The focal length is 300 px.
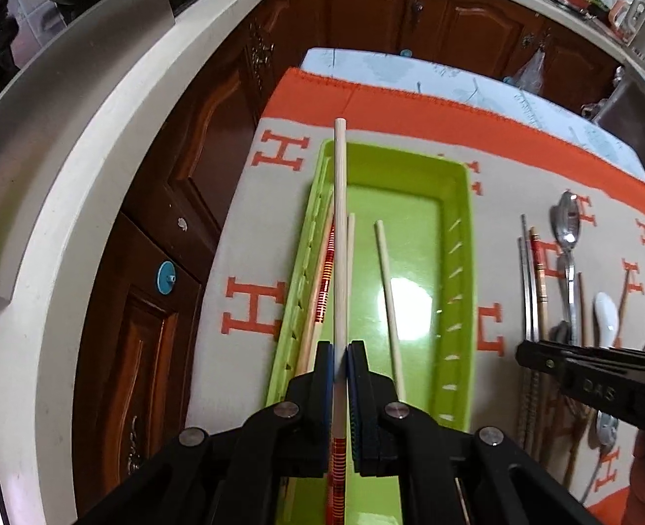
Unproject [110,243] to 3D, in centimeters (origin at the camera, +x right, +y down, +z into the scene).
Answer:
(-17.8, -1.8, 20.9)

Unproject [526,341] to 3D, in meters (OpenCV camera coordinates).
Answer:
(0.146, 0.055, 0.176)

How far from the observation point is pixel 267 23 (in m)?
0.47

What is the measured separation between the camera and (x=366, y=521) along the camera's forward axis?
0.15 meters

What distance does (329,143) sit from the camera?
0.22 meters

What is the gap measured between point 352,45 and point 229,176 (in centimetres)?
66.9

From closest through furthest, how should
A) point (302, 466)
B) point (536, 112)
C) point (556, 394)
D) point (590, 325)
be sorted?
point (302, 466), point (556, 394), point (590, 325), point (536, 112)

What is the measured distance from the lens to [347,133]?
284 millimetres

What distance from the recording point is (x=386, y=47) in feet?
2.47

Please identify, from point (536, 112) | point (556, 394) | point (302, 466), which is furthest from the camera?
point (536, 112)

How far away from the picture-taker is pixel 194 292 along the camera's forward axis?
38.0cm

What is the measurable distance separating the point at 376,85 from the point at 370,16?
59.9cm

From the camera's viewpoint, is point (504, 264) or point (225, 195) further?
point (225, 195)

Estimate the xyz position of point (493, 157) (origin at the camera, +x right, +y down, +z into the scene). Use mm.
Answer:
(185, -116, 279)

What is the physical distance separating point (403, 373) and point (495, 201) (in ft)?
0.61

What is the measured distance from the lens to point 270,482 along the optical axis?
0.05 metres

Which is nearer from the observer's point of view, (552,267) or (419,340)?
(419,340)

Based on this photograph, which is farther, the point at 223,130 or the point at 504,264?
the point at 223,130

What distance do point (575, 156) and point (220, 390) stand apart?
50.0 centimetres

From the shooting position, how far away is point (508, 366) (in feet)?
0.65

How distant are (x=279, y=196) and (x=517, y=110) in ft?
1.20

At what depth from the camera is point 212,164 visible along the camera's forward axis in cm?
39.3

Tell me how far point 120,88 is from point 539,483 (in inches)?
13.93
